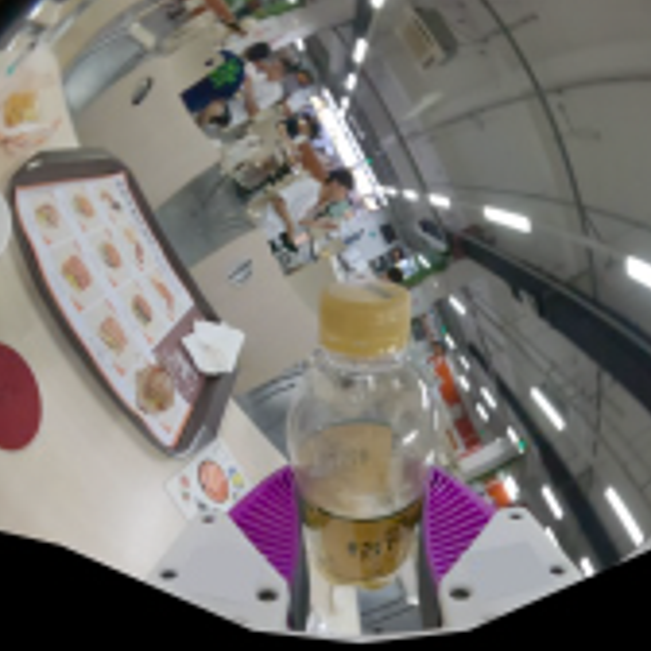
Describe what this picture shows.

A gripper with purple ridged fingers holds a clear, yellow-capped bottle partly filled with yellowish liquid beside a table with a tray showing food pictures, with people seated in a large indoor dining area behind.

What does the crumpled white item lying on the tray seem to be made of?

It seems to be made of paper, like a napkin.

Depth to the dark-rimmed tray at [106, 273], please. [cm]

32.9 cm.

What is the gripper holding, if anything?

a clear bottle with a yellow cap

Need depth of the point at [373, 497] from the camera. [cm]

9.3 cm.

